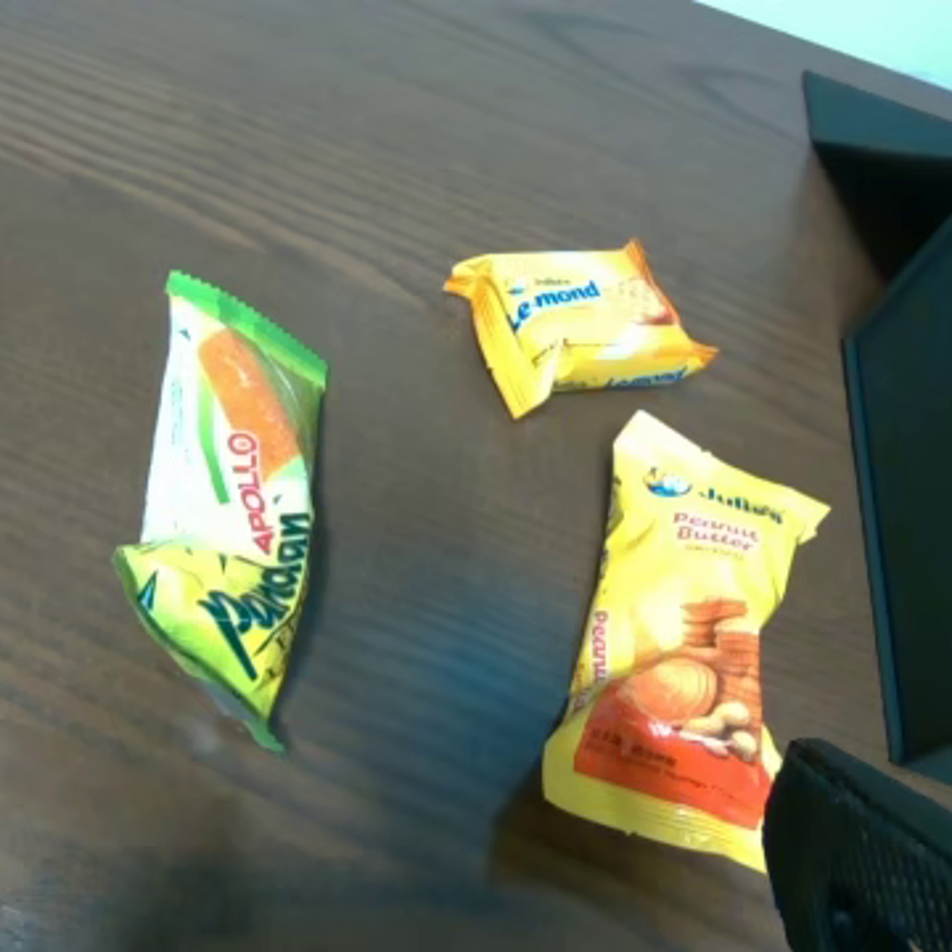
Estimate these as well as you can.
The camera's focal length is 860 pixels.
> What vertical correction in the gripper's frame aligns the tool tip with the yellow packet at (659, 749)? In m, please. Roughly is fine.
down 0.07
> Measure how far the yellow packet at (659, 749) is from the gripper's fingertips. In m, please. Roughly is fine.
0.13
